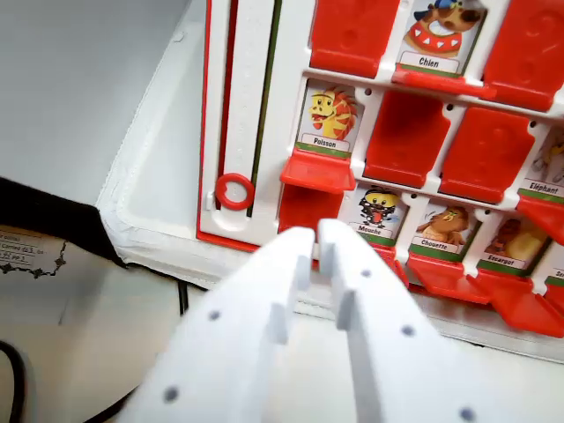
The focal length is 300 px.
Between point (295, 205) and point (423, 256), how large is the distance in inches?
2.66

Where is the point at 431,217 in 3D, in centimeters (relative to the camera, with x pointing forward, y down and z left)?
(14.6, 0.8, -7.1)

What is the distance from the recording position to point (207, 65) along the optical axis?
126mm

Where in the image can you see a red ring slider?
(234, 190)

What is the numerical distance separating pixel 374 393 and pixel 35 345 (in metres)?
0.193

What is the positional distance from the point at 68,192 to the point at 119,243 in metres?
0.037

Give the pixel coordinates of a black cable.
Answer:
[18,381]

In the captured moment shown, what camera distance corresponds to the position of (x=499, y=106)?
115 millimetres

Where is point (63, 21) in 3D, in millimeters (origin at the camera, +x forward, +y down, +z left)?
(131, -77, 95)

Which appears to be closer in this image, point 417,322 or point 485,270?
point 417,322

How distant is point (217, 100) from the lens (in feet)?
0.434

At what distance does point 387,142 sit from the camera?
12.8cm

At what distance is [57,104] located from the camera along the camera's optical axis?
14.0cm

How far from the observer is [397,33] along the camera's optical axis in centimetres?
11.3

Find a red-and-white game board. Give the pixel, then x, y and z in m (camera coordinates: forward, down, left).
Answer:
[291,62], at (0.121, -0.055, -0.003)

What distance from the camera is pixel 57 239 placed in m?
0.183

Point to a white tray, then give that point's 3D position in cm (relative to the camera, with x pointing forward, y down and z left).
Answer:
(154, 176), at (18.7, -1.4, 7.9)

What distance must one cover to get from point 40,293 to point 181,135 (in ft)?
0.401

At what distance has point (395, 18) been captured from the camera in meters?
0.110

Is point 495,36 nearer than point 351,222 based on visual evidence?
Yes

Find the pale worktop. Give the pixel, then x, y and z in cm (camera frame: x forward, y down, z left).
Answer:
(62, 352), at (16.3, 8.2, 11.8)

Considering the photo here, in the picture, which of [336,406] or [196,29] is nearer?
[336,406]
